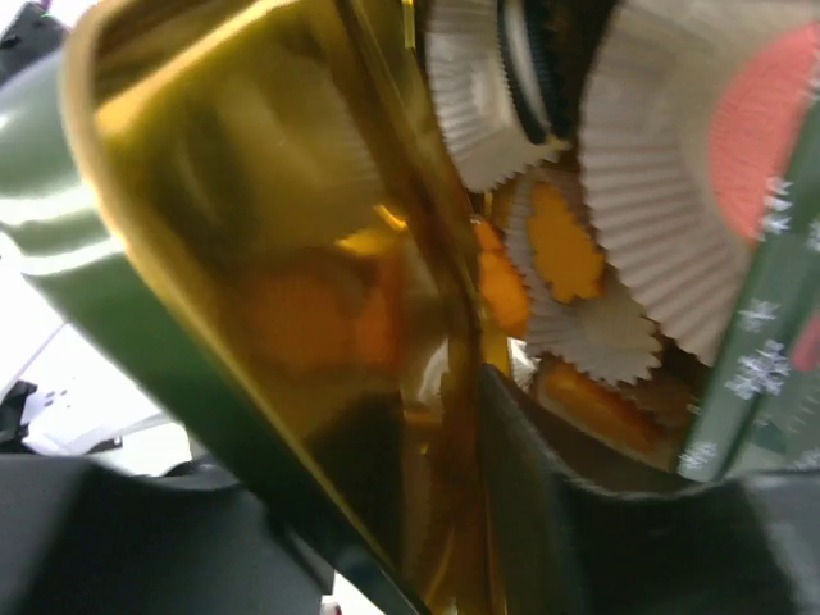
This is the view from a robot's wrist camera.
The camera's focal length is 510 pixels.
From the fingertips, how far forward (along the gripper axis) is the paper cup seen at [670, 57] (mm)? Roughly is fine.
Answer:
35 millimetres.
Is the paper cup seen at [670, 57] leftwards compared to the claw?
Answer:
No.
